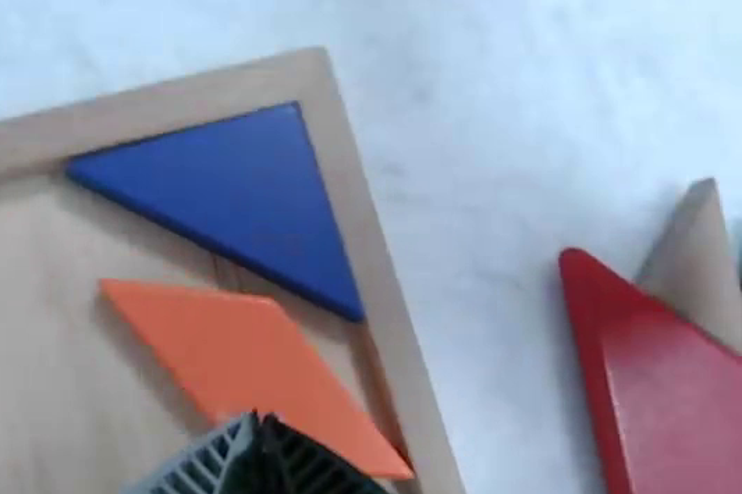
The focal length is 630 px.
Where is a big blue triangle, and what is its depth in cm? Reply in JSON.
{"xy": [234, 191], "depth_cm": 12.6}
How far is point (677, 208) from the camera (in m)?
0.154
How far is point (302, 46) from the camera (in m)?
0.138
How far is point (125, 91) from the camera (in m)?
0.125
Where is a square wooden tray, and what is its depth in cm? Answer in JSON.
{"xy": [401, 365], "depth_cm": 13.1}
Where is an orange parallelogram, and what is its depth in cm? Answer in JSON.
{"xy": [248, 356], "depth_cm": 12.6}
